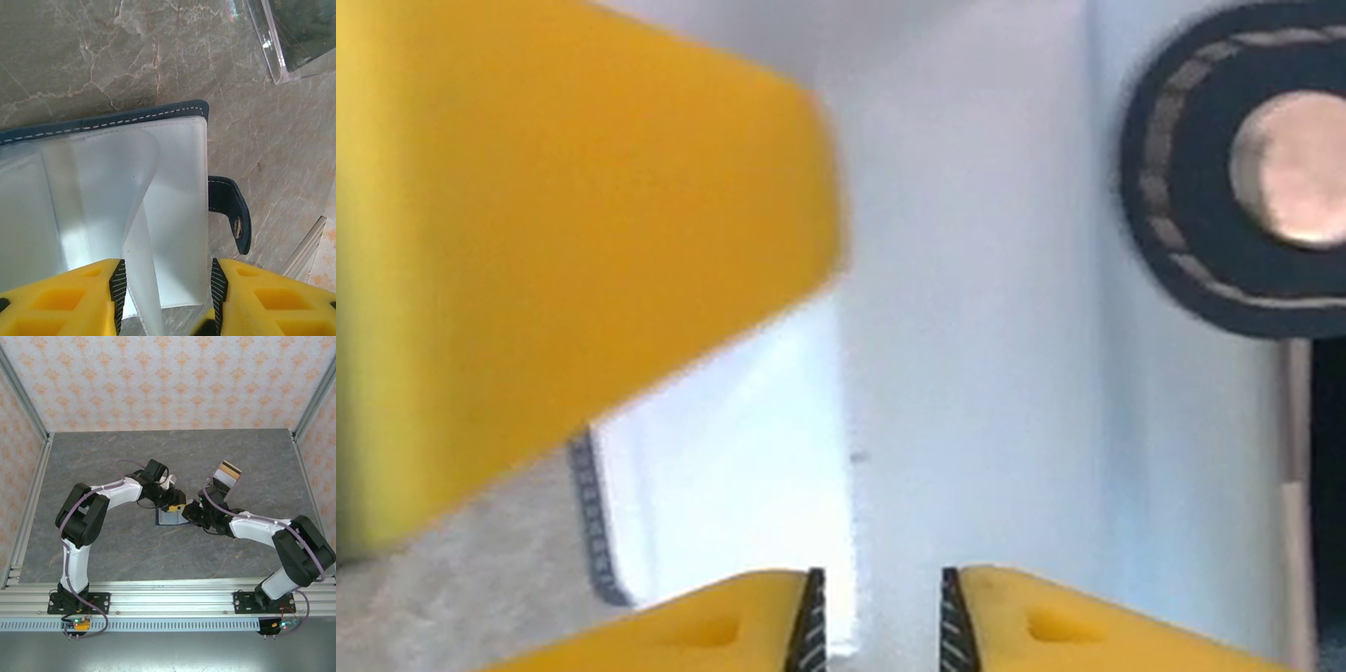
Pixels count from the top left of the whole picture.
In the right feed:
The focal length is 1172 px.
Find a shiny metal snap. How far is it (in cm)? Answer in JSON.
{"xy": [1314, 168], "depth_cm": 8.7}
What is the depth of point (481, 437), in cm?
6.4
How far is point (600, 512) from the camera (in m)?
0.19
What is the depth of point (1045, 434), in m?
0.12
